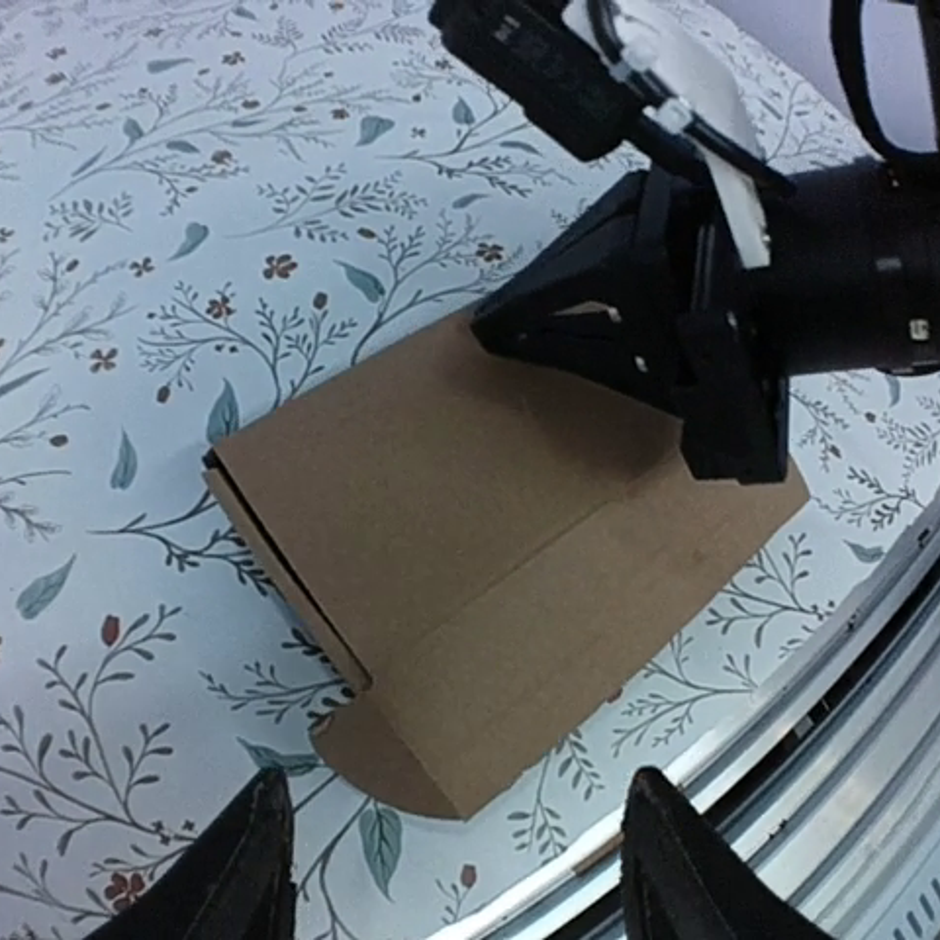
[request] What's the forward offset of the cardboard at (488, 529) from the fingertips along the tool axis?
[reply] 0.111 meters forward.
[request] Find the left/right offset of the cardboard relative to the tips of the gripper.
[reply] About 0.008 meters to the right, I think.
